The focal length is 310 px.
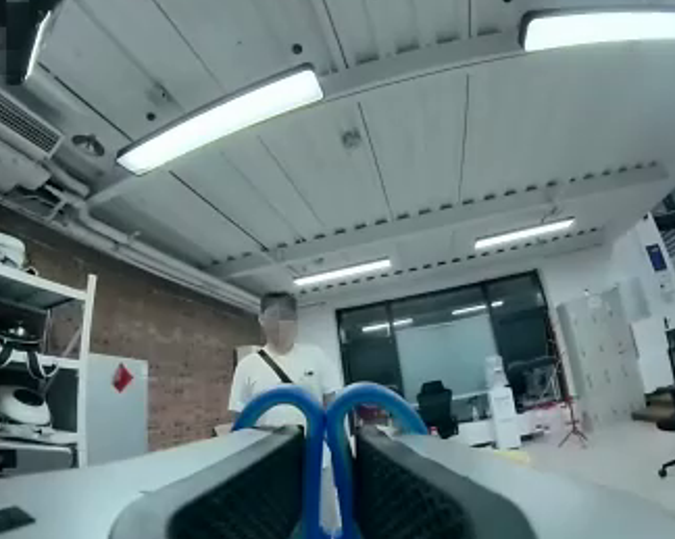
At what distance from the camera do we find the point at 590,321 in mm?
3769

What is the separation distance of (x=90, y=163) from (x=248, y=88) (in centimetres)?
163.2

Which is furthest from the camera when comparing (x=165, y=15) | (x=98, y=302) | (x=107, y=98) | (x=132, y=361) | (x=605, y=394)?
(x=605, y=394)

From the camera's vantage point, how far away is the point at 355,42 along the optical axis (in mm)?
1539

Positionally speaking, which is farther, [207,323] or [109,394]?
[207,323]

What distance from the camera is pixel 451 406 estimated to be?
4.137m

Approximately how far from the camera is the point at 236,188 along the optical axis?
104.10 inches

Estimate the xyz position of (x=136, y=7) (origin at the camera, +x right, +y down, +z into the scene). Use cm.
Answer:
(-96.8, -128.7, 111.4)

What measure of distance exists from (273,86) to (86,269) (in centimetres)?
237.6

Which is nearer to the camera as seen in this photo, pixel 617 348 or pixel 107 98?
pixel 107 98

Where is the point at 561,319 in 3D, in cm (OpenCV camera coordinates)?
(329.5, 72.4, 408.3)

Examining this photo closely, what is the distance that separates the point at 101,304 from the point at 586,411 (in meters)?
5.849

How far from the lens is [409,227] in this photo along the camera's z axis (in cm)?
339.6

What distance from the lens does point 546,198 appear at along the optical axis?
307.6cm

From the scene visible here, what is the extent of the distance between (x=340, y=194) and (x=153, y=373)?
8.581 ft

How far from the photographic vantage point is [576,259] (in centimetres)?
434.8

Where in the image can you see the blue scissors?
[328,529]

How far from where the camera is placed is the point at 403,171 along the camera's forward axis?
270.7 centimetres
